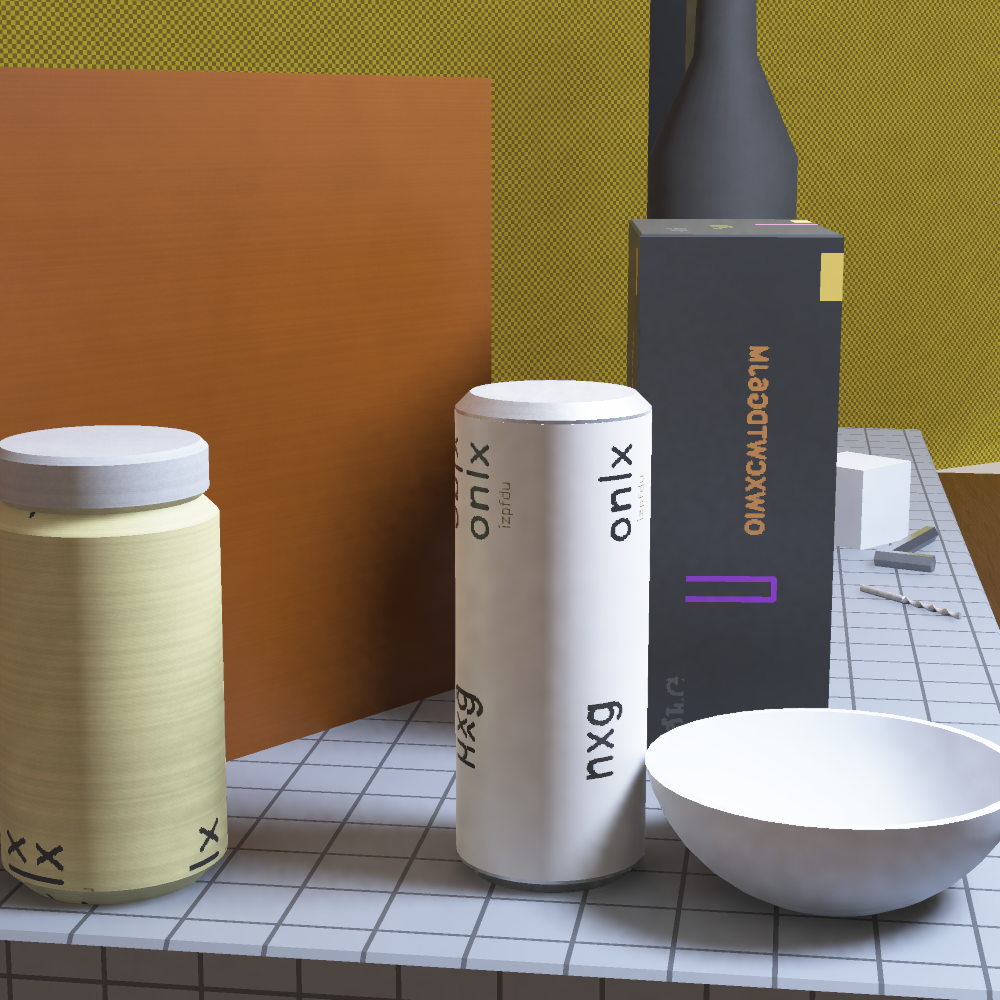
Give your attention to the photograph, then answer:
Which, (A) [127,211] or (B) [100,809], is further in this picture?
(A) [127,211]

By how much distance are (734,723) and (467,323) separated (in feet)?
0.656

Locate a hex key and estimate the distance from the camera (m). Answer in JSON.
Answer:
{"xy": [907, 554], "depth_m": 0.922}

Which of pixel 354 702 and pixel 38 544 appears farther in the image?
pixel 354 702

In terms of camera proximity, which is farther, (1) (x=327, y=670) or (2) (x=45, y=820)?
(1) (x=327, y=670)

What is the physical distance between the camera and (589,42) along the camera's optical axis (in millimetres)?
4340

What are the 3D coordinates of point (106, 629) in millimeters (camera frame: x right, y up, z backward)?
(-101, -33, -511)

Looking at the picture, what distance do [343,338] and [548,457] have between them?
0.561 ft

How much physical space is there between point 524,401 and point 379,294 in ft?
0.563

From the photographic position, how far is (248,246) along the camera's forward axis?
2.059ft

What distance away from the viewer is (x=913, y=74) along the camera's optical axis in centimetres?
487.8

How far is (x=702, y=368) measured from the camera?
619 mm

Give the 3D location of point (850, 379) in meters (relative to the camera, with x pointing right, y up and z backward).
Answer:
(0.868, 0.298, -4.925)

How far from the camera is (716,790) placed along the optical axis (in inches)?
22.44

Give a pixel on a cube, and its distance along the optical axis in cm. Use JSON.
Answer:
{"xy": [871, 500], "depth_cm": 96.6}

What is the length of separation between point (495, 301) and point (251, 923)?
3.834m

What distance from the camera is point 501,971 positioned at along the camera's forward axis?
0.495 metres

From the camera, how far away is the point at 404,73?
4101 millimetres

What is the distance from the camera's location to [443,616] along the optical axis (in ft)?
2.365
